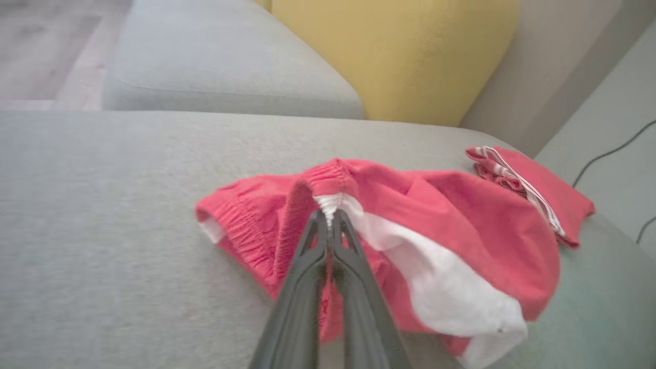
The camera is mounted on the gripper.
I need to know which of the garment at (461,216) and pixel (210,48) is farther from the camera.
pixel (210,48)
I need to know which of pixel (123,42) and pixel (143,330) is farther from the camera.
pixel (123,42)
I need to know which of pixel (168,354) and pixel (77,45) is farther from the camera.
pixel (77,45)
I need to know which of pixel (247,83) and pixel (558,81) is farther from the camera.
pixel (558,81)
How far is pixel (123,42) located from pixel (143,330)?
65.2 cm
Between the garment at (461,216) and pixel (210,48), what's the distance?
62.6 cm
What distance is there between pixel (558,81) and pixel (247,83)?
74.7 cm
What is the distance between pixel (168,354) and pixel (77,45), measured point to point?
178.9 cm
